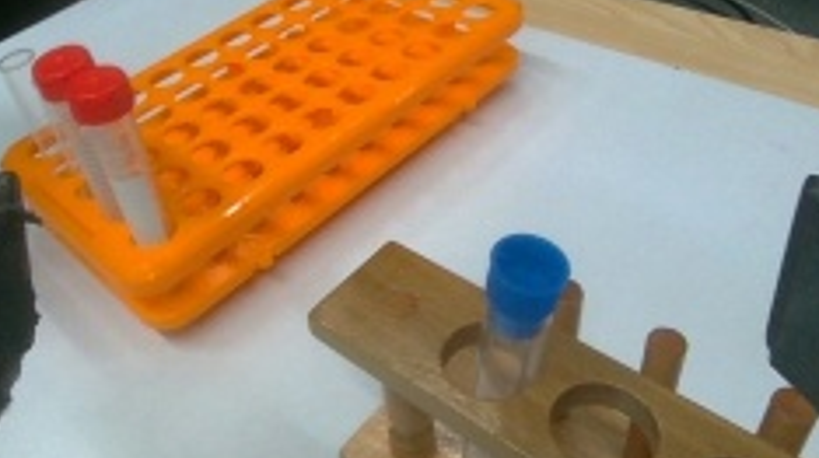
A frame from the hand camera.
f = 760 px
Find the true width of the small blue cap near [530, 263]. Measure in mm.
15
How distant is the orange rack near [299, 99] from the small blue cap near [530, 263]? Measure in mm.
205
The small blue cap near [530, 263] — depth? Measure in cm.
15.7
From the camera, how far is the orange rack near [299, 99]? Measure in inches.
13.7
